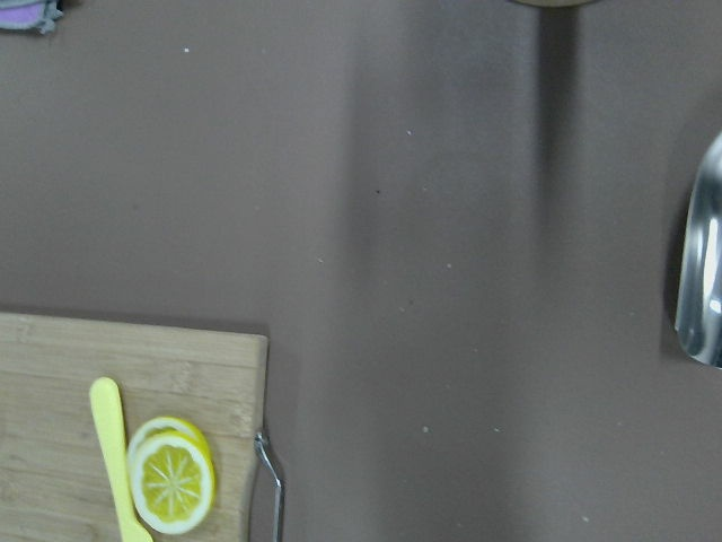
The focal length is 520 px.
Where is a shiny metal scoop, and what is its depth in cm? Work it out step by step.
Pixel: (697, 324)
Endpoints: (698, 172), (698, 359)
Size in pixels = 359 - 172 = 187 px
True size ~ 10.2 cm
Depth = focal length * true size / size in pixels = 520 * 10.2 / 187 = 28.4 cm
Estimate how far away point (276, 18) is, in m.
0.375
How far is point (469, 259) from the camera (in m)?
0.329
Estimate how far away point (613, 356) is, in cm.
30.6
